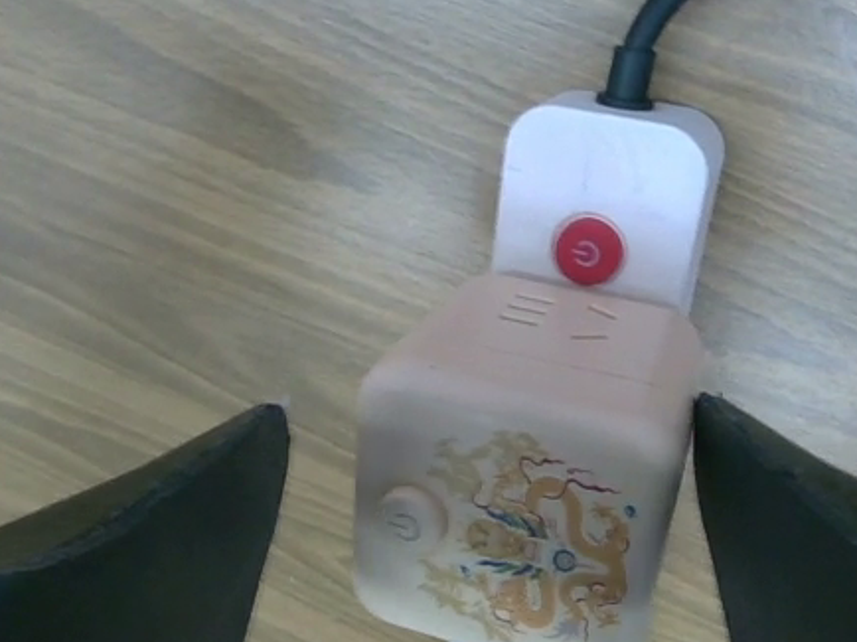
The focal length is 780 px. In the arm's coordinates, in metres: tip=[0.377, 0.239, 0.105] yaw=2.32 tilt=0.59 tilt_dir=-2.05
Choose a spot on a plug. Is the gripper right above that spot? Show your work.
Plug: at (522, 500)
Where the gripper would land: (487, 419)
Gap right in the image: about 0.011 m
Gap up in the image: about -0.005 m
Image right, in the arm's axes = (cos(yaw), sin(yaw)) = (cos(2.32), sin(2.32)) = (-0.681, 0.732)
Image up, in the arm's axes = (-sin(yaw), cos(yaw)) = (-0.732, -0.681)
Move = gap right * image right + gap up * image up = 0.011 * (-0.681, 0.732) + (-0.005) * (-0.732, -0.681) = (-0.004, 0.011) m
Goal = tip + move = (0.377, 0.239) + (-0.004, 0.011) = (0.373, 0.250) m
Distance to move = sqrt((-0.004)^2 + 0.011^2) = 0.012 m
Lined up (within 0.02 m)? 0.012 < 0.02, so yes
